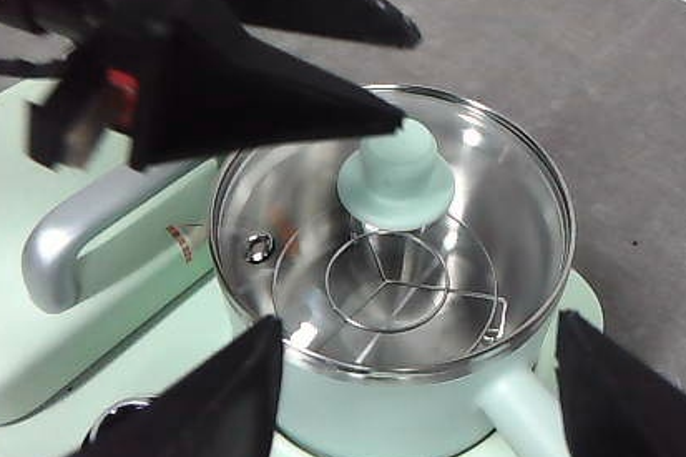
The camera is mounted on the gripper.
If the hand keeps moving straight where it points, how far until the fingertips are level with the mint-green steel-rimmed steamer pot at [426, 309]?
180 mm.

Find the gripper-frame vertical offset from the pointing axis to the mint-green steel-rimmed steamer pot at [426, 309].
Down by 110 mm.

